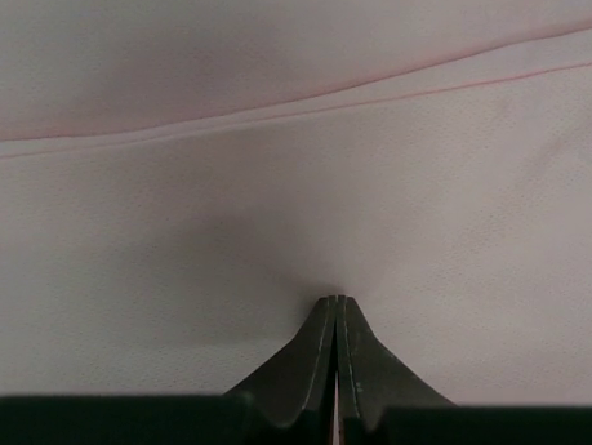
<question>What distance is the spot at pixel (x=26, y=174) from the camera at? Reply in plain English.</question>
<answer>Depth: 148mm.</answer>
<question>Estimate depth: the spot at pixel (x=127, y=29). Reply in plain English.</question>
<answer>The depth is 145mm.</answer>
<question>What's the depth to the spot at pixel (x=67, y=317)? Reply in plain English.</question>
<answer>Somewhere near 153mm.</answer>
